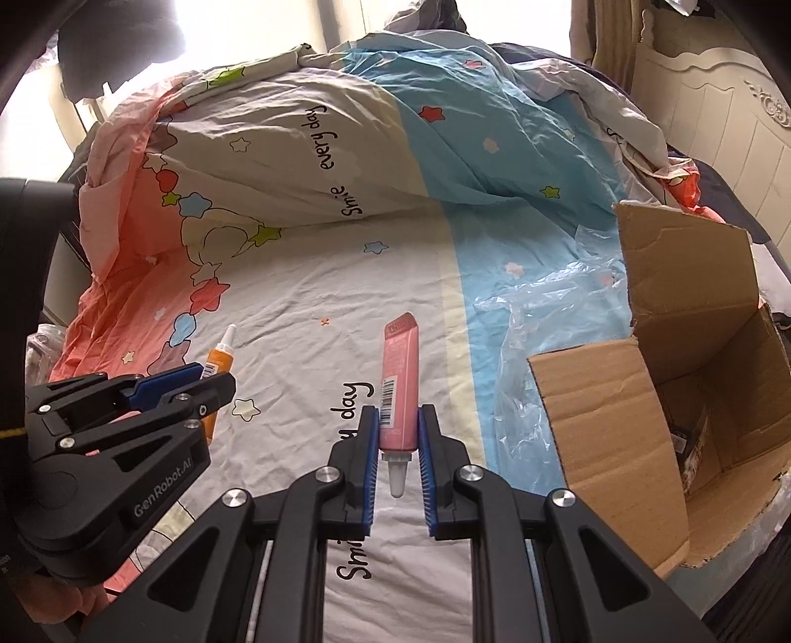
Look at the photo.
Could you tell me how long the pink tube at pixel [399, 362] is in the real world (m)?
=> Around 0.076 m, longest side.
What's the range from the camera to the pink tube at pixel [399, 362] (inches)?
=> 4.8 in.
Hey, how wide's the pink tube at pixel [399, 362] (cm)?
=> I'd put it at 1.5 cm.
